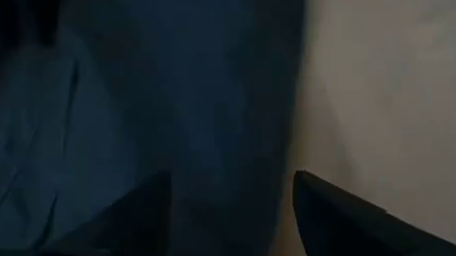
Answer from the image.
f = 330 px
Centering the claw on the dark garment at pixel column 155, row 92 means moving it 4 cm left and 1 cm up.
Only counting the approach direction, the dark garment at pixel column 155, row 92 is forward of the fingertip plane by 10 cm.
